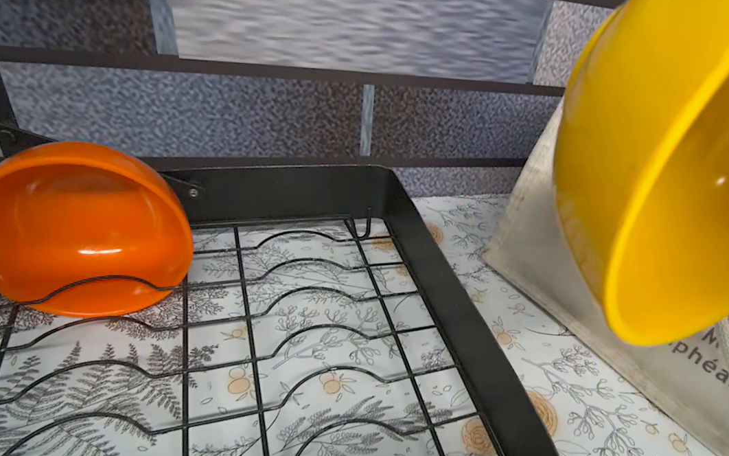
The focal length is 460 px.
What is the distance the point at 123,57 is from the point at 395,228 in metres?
0.25

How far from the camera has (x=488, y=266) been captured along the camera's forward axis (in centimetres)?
41.9

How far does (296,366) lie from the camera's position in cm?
31.5

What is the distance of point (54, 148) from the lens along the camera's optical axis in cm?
28.6

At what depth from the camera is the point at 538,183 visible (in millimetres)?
368

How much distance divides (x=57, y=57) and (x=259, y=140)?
0.498 ft

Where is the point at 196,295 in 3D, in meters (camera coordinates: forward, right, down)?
(0.361, -0.117, 0.048)

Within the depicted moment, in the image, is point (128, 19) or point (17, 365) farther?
point (128, 19)

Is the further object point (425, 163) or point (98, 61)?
point (425, 163)

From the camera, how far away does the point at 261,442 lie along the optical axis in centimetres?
27.3

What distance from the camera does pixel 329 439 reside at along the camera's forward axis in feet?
0.90

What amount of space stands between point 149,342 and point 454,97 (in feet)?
1.15

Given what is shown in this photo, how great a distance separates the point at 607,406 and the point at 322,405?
0.20m

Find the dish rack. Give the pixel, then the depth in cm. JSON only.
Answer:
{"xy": [463, 311], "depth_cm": 28.7}

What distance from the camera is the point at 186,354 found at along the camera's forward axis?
1.040 ft

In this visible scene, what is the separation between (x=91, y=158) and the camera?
0.922 feet

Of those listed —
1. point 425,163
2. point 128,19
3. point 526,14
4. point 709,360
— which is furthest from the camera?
point 425,163

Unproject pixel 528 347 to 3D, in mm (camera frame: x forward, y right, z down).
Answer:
(342, 130, 88)
